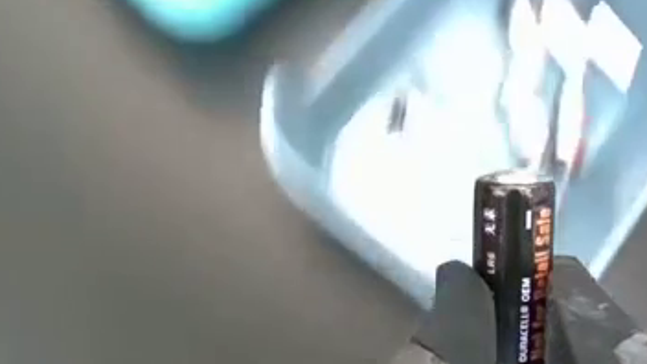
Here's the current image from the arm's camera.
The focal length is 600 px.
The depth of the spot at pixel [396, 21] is 0.306 meters.
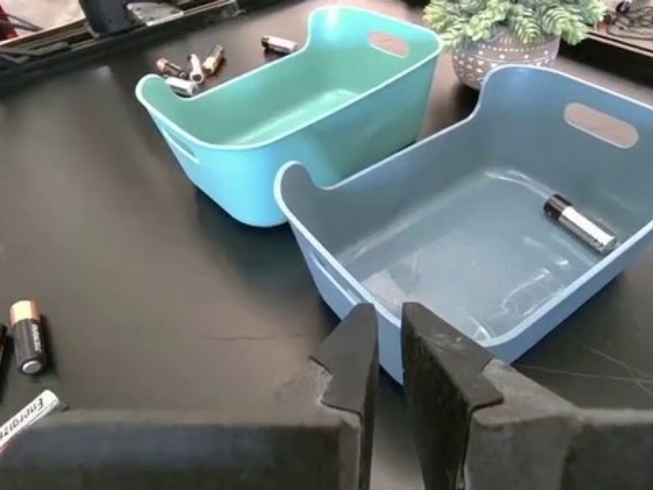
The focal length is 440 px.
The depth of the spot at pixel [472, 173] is 0.319 meters.
